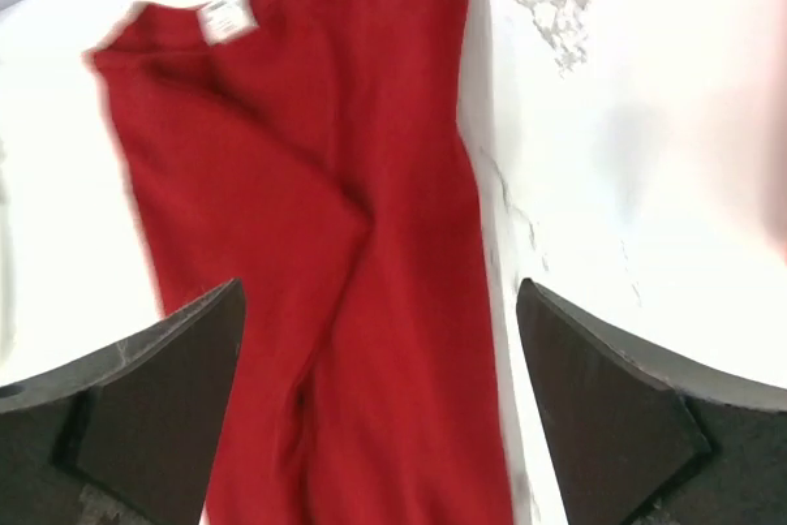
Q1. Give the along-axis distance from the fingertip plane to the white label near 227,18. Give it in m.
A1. Roughly 0.201m ahead of the tips.

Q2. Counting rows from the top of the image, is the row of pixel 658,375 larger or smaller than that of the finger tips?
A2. The row number is larger for pixel 658,375.

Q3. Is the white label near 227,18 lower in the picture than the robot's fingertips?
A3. No.

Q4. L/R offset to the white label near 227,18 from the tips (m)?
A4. Should be 0.088m to the left.

